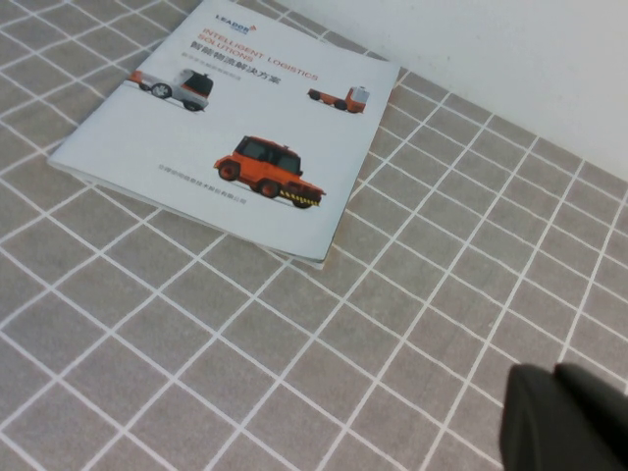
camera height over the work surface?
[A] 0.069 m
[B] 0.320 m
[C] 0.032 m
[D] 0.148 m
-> [B] 0.320 m
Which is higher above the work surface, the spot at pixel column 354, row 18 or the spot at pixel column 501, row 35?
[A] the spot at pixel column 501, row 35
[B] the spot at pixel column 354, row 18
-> [A] the spot at pixel column 501, row 35
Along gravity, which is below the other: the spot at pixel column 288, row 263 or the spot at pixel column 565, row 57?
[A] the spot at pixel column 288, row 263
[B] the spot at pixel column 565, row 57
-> [A] the spot at pixel column 288, row 263
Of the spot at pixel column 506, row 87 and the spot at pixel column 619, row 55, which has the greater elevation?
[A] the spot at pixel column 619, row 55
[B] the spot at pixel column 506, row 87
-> [A] the spot at pixel column 619, row 55
